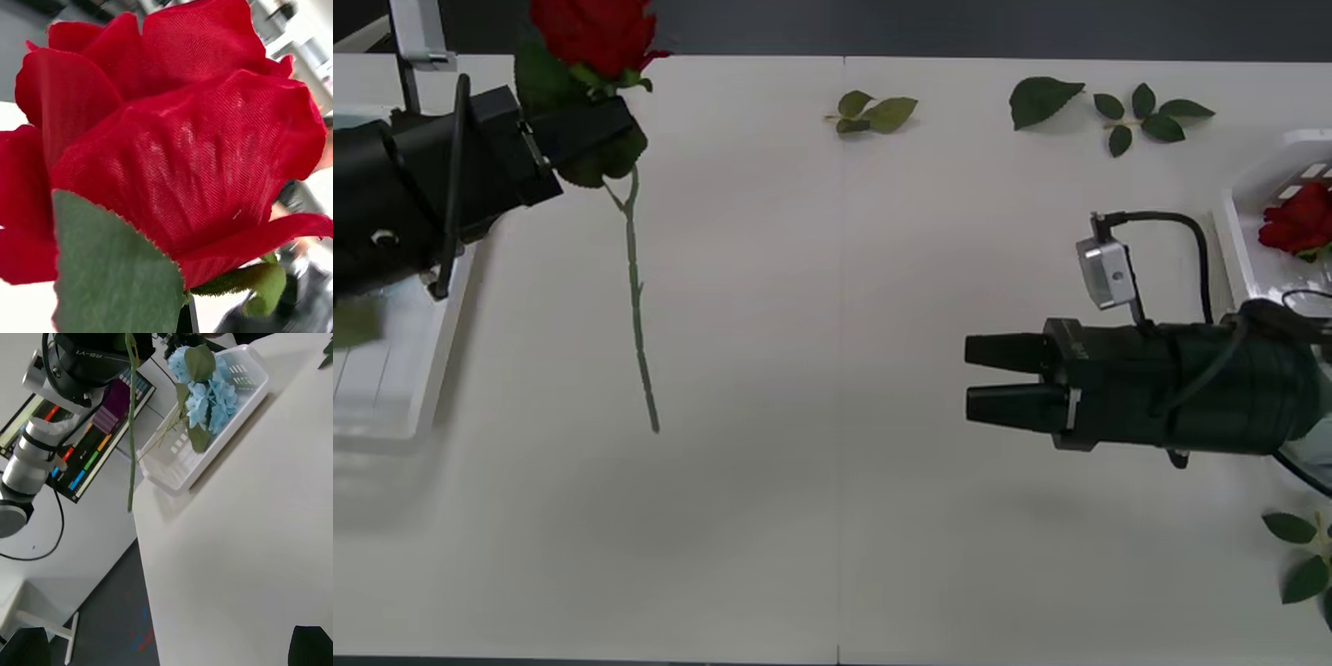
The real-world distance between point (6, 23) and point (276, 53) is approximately 4.7 meters.
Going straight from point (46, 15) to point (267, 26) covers 4.2 meters.
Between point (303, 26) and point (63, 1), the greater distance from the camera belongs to point (303, 26).
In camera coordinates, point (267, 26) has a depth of 5.7 meters.
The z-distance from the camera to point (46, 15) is 2.8 meters.
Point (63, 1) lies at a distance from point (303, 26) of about 4.3 meters.
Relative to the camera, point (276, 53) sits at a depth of 5.7 meters.
